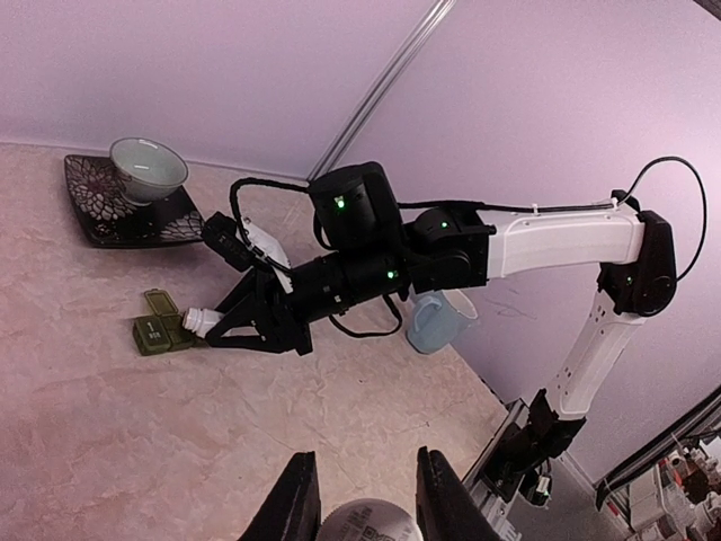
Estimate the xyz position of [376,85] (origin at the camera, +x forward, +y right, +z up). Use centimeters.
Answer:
(90.8, 3.7, 45.7)

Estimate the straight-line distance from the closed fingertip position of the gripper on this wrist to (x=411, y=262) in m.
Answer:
0.270

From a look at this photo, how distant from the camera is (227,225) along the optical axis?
0.332 m

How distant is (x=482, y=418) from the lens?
63.9cm

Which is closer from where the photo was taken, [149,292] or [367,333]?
[149,292]

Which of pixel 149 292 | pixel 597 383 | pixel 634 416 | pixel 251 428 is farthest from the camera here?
pixel 634 416

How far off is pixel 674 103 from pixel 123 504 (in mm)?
991

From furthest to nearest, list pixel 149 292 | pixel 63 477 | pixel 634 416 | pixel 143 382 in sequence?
1. pixel 634 416
2. pixel 149 292
3. pixel 143 382
4. pixel 63 477

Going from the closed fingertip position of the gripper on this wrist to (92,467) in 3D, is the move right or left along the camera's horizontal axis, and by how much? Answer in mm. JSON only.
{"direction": "left", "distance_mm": 216}

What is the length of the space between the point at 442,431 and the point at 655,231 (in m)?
0.397

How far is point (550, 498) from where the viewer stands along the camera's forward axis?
555 millimetres

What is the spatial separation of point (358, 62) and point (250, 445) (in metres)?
0.802

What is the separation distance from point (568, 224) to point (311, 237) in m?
0.517

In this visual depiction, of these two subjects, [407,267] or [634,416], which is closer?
[407,267]

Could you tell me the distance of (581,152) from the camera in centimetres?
67.9

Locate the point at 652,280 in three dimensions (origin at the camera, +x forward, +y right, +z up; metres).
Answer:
(0.350, 0.314, -0.010)

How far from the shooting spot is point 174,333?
0.378 meters

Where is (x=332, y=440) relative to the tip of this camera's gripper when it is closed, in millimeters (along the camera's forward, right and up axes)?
(329, -34, -141)

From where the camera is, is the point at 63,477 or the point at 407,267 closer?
the point at 63,477

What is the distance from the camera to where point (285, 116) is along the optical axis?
2.657ft

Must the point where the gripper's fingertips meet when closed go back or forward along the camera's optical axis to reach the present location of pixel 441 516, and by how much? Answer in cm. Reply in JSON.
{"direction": "back", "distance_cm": 3.0}

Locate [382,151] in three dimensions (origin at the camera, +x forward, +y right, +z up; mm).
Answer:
(938, 50, 290)

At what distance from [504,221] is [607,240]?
0.383 feet

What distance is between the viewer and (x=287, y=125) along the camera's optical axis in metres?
0.834

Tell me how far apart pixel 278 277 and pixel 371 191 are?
113 mm

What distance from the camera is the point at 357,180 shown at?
12.93 inches

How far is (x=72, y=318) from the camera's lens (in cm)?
32.3
